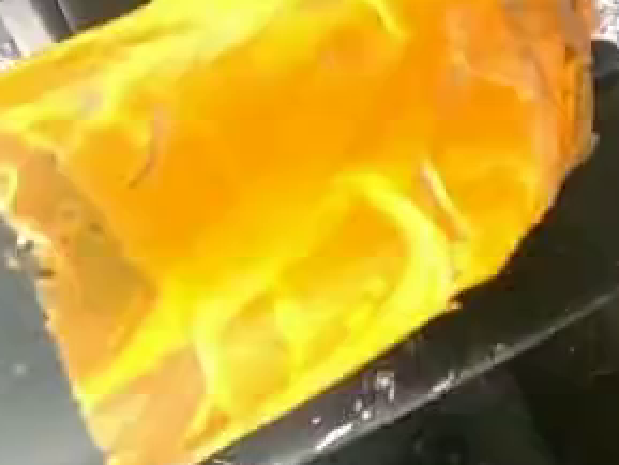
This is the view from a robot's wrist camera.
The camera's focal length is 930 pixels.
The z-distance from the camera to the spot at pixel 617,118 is 2.9in.
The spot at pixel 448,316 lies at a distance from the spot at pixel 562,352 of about 0.4in.
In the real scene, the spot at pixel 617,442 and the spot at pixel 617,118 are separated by 1.0in, point to point.
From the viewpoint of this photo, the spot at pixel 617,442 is 2.7in away.
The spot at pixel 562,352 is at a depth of 2.7in.
